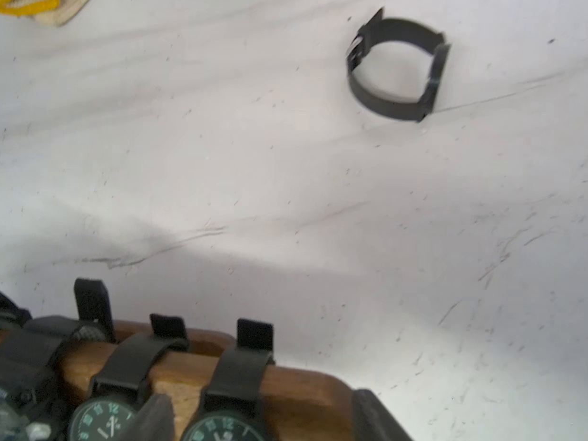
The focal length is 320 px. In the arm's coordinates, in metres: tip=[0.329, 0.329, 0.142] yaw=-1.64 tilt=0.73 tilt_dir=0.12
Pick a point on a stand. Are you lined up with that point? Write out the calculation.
Stand: at (306, 393)
Where the gripper would land, going straight down: (274, 383)
Offset right in the image ≈ 0.013 m
Offset up in the image ≈ -0.002 m
Image right, in the arm's axes = (cos(yaw), sin(yaw)) = (cos(-1.64), sin(-1.64)) = (-0.069, -0.998)
Image up, in the arm's axes = (-sin(yaw), cos(yaw)) = (0.998, -0.069)
Move = offset right × image right + offset up × image up = 0.013 × (-0.069, -0.998) + (-0.002) × (0.998, -0.069) = (-0.003, -0.013) m
New position = tip + move = (0.329, 0.329) + (-0.003, -0.013) = (0.326, 0.316) m
Distance to move = √((-0.003)² + (-0.013)²) = 0.013 m
Lined up (within 0.02 m)? 0.013 < 0.02, so yes
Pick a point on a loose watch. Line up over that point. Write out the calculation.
Loose watch: at (396, 69)
Where the gripper would land, going straight down: (274, 383)
Offset right in the image ≈ 0.083 m
Offset up in the image ≈ 0.190 m
Image right, in the arm's axes = (cos(yaw), sin(yaw)) = (cos(-1.64), sin(-1.64)) = (-0.069, -0.998)
Image up, in the arm's axes = (-sin(yaw), cos(yaw)) = (0.998, -0.069)
Move = offset right × image right + offset up × image up = 0.083 × (-0.069, -0.998) + 0.190 × (0.998, -0.069) = (0.184, -0.096) m
New position = tip + move = (0.329, 0.329) + (0.184, -0.096) = (0.513, 0.233) m
Distance to move = √(0.184² + (-0.096)²) = 0.208 m
Lined up before the move (within 0.02 m)? 0.208 ≥ 0.02, so no
